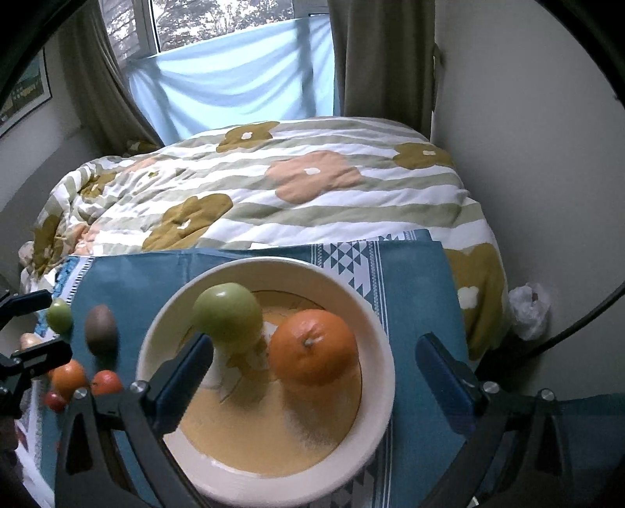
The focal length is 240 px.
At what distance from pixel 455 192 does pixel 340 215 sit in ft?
1.059

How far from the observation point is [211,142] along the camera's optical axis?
93.5 cm

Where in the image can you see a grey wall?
(527, 156)

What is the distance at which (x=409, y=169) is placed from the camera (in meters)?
0.651

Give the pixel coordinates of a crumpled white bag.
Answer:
(529, 308)

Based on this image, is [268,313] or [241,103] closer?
[268,313]

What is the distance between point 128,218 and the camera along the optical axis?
0.687 metres

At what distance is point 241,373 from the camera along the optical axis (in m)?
0.173

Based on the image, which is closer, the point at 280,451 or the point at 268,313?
the point at 280,451

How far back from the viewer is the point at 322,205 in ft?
1.961

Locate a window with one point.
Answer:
(224,21)

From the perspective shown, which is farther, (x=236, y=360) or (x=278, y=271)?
(x=278, y=271)

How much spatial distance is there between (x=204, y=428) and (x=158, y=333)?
0.090 meters

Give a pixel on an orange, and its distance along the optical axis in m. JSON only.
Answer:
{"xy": [314, 348], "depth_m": 0.135}

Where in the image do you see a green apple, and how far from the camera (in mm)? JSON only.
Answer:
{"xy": [228, 312], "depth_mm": 157}

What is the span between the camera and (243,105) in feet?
3.729

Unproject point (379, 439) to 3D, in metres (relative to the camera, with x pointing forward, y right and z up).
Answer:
(0.113, 0.040, -0.104)

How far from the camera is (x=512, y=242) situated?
56.3 cm

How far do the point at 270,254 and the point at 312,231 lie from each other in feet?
0.984

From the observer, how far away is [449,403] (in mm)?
69

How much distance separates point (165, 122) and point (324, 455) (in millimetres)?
1781

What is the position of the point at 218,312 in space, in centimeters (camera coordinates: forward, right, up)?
(15.5, -6.6, -3.1)

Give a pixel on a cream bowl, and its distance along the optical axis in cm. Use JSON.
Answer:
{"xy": [273, 265], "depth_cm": 20.5}
